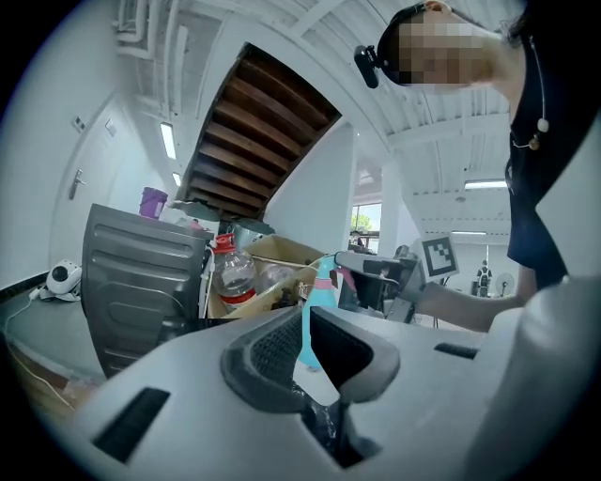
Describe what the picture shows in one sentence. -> A fisheye view from a gripper shows a light-blue and white object between its jaws, with a clear plastic bottle and a bin behind it, the underside of a wooden staircase above, and a person in dark clothing leaning in on the right of a white-walled room.
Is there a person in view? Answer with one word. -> Yes
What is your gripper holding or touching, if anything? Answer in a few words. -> A light-blue and white object with a pink band
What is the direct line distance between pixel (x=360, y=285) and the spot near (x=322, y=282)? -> About 6.9 centimeters
